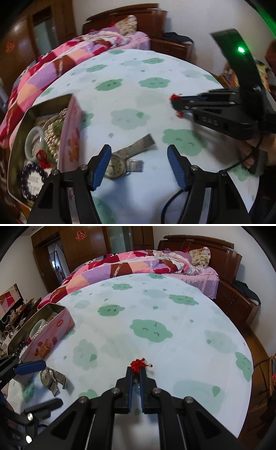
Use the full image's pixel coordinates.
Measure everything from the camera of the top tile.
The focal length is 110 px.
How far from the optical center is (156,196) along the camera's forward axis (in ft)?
0.337

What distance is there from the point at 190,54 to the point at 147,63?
1.326 m

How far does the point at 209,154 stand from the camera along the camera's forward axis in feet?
0.421

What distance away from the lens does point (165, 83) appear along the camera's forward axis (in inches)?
9.19

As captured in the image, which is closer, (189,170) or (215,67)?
(189,170)

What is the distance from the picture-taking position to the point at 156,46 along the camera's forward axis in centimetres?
117.3

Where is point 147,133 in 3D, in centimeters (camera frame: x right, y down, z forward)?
(1.2, 2.2, 16.0)

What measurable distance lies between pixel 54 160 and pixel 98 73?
0.256 meters

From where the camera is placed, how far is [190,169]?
2.73 inches

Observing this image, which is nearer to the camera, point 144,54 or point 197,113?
point 197,113

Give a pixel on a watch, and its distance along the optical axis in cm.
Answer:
(117, 165), 12.3 cm

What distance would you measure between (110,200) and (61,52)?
1.240 metres

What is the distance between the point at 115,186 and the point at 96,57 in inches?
17.28

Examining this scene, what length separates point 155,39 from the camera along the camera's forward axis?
3.682 feet

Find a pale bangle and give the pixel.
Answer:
(33, 136)

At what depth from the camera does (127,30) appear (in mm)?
1088

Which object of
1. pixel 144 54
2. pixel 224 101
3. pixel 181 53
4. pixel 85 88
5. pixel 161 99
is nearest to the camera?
pixel 224 101

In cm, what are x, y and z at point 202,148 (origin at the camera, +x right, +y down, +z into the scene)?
(9.6, 4.4, 13.6)

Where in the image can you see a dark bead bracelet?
[31,179]

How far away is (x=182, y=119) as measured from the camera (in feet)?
0.563
